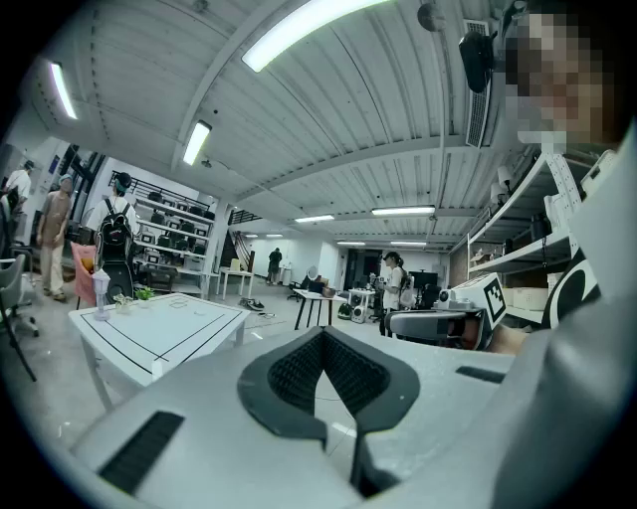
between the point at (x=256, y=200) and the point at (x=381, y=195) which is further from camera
The more distant is the point at (x=256, y=200).
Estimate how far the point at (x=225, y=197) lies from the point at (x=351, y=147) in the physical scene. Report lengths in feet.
About 12 ft.
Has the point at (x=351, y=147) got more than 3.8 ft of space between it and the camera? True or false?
true
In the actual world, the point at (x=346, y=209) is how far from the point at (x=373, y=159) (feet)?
My estimate is 7 ft.
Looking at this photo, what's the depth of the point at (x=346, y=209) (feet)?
Roughly 13 ft from the viewpoint.
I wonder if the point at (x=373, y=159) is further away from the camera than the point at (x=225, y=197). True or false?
false
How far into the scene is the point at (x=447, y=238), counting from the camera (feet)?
Somewhere near 14 ft.
